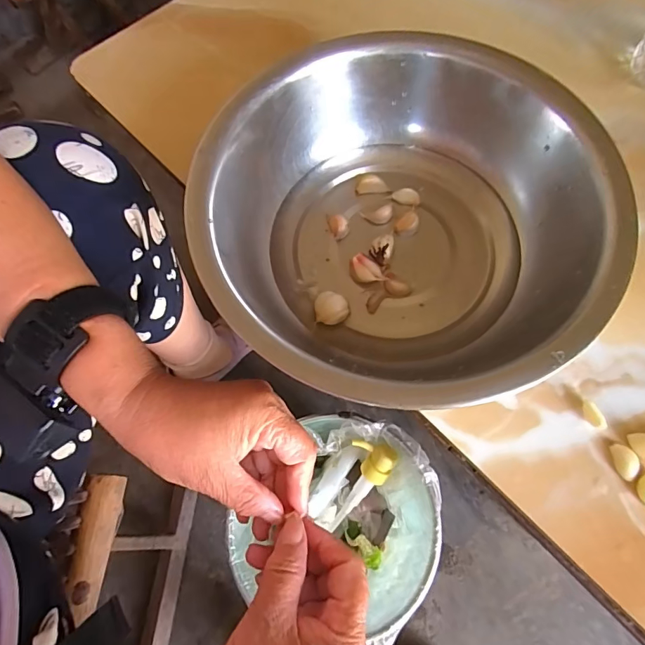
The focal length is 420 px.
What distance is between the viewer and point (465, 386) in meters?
0.235

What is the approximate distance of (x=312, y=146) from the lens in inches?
14.40

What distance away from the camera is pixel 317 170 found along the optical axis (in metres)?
0.373

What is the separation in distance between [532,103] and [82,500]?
0.529m

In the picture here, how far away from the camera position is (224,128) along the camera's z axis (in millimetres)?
305

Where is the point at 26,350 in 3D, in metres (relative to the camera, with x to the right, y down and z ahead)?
(-0.157, 0.015, 0.231)

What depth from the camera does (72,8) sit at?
93.4cm

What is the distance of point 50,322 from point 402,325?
23.2 centimetres

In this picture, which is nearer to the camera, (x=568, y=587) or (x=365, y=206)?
(x=365, y=206)

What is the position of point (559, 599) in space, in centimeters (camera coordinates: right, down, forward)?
(33.7, 39.3, 58.9)

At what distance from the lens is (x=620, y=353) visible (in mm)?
321

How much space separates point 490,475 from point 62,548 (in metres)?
0.394

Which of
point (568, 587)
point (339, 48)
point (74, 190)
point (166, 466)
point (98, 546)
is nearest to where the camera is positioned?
point (166, 466)

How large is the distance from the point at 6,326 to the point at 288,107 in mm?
247

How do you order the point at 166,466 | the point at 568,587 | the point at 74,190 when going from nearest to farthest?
the point at 166,466 < the point at 74,190 < the point at 568,587

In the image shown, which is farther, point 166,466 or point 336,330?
point 336,330

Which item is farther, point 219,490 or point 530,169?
point 530,169

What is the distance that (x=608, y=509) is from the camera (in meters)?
0.283

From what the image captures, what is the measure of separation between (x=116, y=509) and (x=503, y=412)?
378 millimetres

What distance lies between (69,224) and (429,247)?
27.1 cm

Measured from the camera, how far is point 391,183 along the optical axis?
1.241ft

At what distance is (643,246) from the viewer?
34.7 cm

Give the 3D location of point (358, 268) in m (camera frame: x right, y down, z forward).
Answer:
(0.029, -0.043, 0.338)
